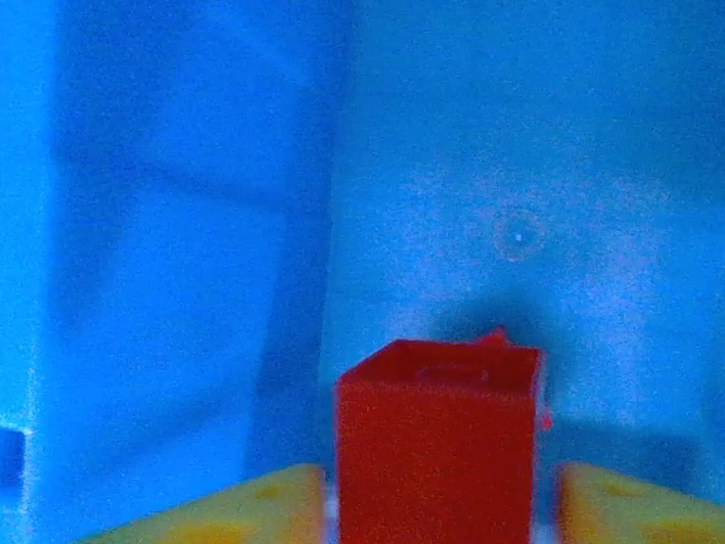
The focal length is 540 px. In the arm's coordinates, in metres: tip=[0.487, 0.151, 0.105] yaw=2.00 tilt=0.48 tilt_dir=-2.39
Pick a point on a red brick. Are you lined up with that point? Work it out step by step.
Red brick: pixel (437, 492)
Spot straight below the gripper: (439, 491)
Gap right in the image ≈ 0.001 m
Gap up in the image ≈ 0.004 m
Image right, in the arm's axes = (cos(yaw), sin(yaw)) = (cos(2.00), sin(2.00)) = (-0.416, 0.909)
Image up, in the arm's axes = (-sin(yaw), cos(yaw)) = (-0.909, -0.416)
Move = gap right × image right + gap up × image up = 0.001 × (-0.416, 0.909) + 0.004 × (-0.909, -0.416) = (-0.004, -0.001) m
New position = tip + move = (0.487, 0.151) + (-0.004, -0.001) = (0.483, 0.150) m
Distance to move = √((-0.004)² + (-0.001)²) = 0.004 m
Lined up (within 0.02 m)? 0.004 < 0.02, so yes
